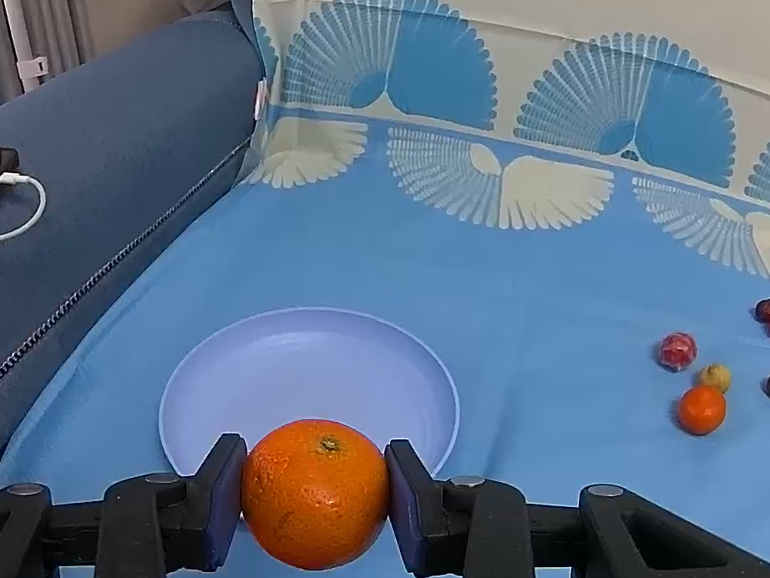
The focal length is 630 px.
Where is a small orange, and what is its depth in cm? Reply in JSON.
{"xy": [704, 403], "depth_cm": 39.0}
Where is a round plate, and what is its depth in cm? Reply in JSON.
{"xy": [272, 369], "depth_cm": 47.0}
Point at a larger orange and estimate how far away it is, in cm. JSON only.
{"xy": [314, 482], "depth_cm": 12.3}
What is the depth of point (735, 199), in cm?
63.6
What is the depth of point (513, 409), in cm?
43.5
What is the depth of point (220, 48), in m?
0.715
